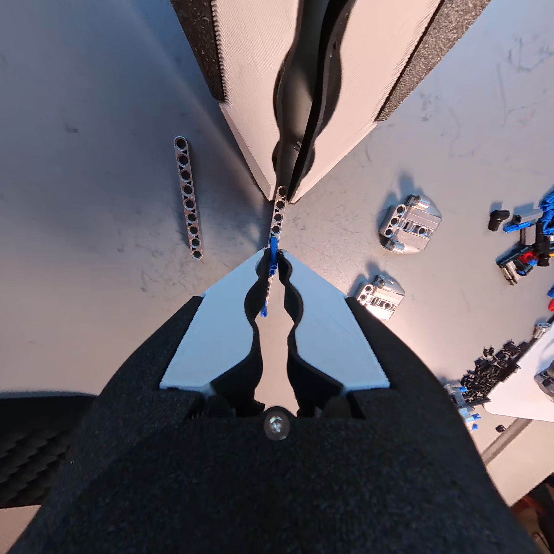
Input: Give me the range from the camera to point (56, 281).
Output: From the viewpoint of this photo, point (56, 281) is 6.2 inches away.
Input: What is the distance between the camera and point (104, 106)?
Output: Point (104, 106) sits 4.9 inches from the camera.
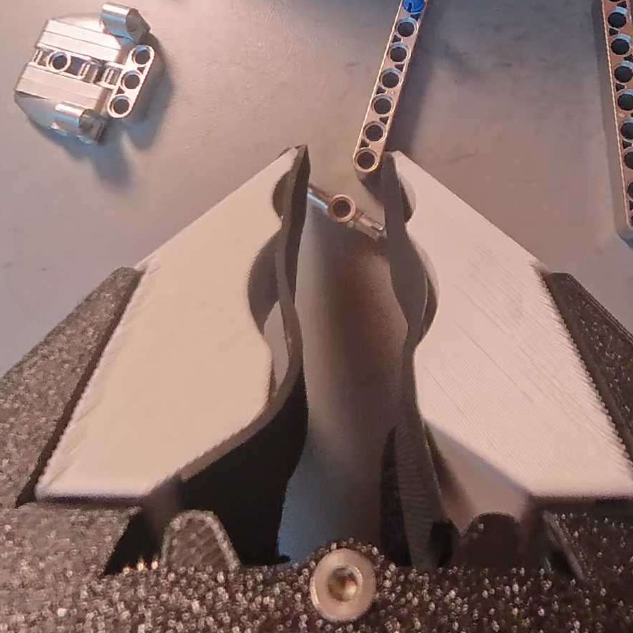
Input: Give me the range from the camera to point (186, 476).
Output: From the viewpoint of this photo, point (186, 476) is 2.8 inches away.
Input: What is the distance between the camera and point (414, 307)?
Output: Point (414, 307) sits 4.2 inches from the camera.
